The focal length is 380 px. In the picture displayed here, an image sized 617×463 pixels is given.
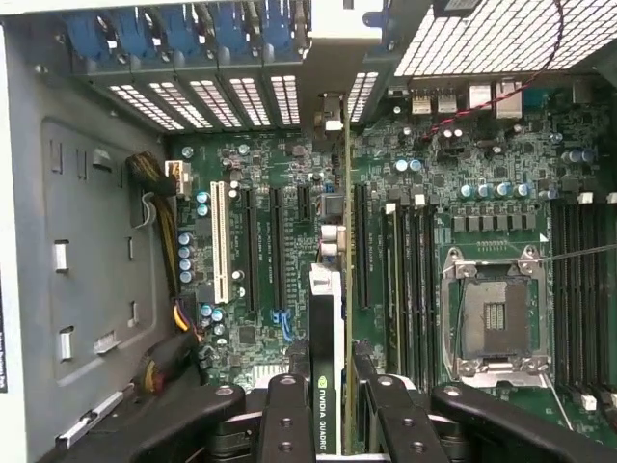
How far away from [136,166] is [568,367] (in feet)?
1.079

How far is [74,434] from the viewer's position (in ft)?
0.530

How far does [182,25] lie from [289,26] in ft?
0.147

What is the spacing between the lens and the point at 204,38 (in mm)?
168

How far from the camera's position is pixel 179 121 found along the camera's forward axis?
251 mm

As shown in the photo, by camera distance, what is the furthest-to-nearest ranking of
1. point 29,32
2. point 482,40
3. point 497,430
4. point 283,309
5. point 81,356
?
point 283,309
point 482,40
point 81,356
point 29,32
point 497,430

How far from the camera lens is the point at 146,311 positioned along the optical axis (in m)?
0.246

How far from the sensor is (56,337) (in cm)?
15.9

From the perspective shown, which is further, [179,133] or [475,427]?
[179,133]

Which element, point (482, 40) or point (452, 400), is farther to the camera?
point (482, 40)

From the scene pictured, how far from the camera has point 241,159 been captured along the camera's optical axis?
285mm

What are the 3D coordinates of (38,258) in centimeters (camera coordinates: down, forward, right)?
(0.9, 15.0, -10.8)

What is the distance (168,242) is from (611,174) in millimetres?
329

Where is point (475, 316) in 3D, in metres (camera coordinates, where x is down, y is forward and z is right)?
(0.060, 0.279, 0.124)

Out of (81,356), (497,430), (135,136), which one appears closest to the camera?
(497,430)

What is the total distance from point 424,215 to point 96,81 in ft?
0.719

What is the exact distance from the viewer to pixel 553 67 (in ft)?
0.772

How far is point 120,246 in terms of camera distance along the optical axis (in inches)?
8.55

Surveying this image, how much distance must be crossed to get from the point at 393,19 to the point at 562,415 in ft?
0.975

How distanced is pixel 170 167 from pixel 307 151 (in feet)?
0.322

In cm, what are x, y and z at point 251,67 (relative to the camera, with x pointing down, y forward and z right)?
(-7.8, 17.4, -2.6)

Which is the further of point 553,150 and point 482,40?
point 553,150

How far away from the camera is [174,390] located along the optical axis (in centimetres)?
23.1
